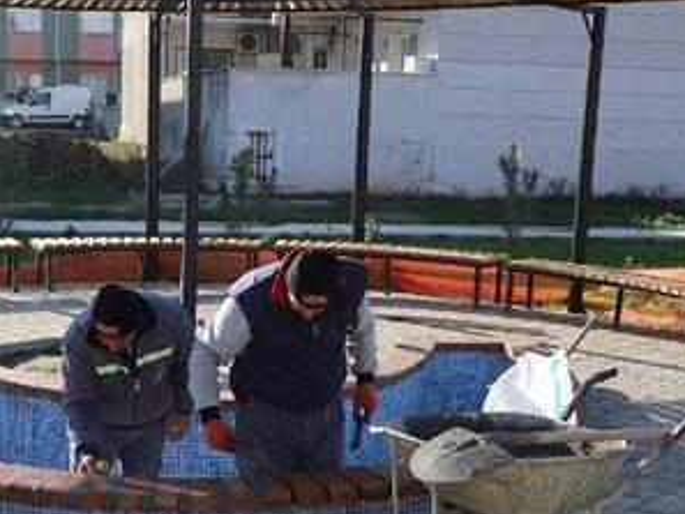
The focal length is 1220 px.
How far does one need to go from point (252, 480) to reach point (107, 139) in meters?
36.6

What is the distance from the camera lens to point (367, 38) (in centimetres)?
1342

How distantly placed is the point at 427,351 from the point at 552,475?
3.95 m

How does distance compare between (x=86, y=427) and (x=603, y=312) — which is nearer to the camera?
(x=86, y=427)

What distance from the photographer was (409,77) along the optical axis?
955 inches

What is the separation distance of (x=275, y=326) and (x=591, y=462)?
4.53 feet

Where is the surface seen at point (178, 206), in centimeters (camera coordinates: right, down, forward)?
(-332, -103, 2468)

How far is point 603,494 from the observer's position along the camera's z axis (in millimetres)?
4808

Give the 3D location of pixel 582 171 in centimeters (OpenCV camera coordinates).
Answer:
(232, -82, 1228)

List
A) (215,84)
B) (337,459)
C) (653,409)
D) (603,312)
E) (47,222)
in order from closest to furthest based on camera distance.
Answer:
(337,459) < (653,409) < (603,312) < (47,222) < (215,84)

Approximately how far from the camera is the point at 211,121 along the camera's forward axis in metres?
25.8

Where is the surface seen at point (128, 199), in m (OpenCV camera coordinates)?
(-4.37, -1.18, 24.67)

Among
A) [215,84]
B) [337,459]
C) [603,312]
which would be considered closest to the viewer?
[337,459]

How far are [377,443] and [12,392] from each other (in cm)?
229

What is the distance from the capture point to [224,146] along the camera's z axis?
2459 centimetres

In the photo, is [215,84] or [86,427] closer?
[86,427]

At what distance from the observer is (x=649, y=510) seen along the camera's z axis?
6223mm

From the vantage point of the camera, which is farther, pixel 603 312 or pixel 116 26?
pixel 116 26

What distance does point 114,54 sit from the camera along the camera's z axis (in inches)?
2087

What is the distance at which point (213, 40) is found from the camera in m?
32.7

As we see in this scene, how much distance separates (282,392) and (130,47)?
34950 mm

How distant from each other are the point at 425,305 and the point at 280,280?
285 inches

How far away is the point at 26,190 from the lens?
2452 cm
